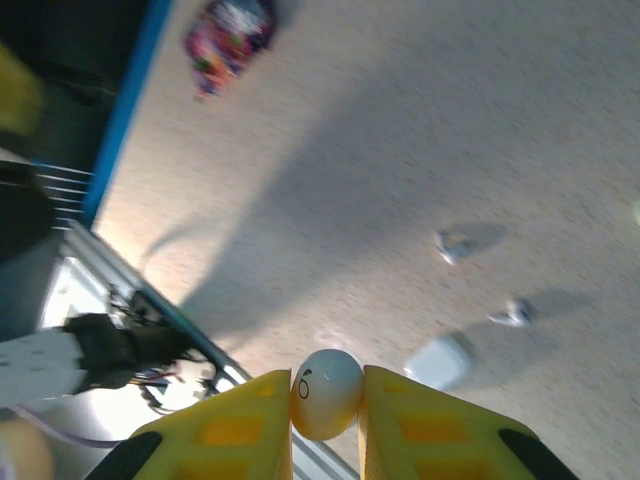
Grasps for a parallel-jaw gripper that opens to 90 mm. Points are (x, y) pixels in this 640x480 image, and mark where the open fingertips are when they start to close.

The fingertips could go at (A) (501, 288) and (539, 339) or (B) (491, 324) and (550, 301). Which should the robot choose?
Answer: A

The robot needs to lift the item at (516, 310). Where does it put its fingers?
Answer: [[495, 307], [542, 324]]

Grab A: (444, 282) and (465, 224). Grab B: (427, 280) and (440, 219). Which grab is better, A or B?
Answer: A

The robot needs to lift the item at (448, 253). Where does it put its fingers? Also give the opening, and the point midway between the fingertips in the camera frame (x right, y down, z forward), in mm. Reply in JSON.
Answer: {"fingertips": [[447, 271], [453, 234]], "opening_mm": 36, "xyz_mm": [124, 9, 376]}

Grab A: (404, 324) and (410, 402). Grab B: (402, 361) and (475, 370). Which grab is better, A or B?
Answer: B

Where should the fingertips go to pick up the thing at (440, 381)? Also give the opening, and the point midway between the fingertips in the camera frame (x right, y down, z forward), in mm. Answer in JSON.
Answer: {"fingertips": [[418, 337], [469, 387]], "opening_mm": 63, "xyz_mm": [116, 112, 373]}

